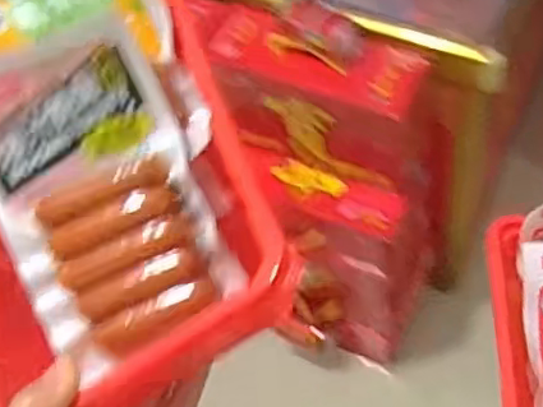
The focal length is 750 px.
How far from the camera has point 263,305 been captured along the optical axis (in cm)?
34.6

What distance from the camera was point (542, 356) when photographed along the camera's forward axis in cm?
51.2

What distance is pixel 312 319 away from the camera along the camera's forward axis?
1.458m

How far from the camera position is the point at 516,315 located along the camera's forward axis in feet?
1.662

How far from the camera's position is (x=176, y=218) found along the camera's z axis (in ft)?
1.247

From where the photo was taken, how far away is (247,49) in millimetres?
1150

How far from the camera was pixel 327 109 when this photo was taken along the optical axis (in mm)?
1100

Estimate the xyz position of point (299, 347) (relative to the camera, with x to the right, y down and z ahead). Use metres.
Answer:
(0.062, 0.283, 1.494)

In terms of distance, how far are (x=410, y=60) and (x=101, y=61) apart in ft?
2.500

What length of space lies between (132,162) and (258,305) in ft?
0.323

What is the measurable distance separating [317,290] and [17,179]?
3.533ft

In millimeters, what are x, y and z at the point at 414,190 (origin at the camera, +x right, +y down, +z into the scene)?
(236, -21, 1200)

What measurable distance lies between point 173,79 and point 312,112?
2.208 ft

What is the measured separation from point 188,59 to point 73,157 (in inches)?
3.74

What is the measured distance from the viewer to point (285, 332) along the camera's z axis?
4.860 ft

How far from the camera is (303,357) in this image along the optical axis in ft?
4.914

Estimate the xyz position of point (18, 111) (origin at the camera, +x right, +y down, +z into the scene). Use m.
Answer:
(-0.119, -0.045, 0.384)

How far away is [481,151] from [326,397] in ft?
1.897
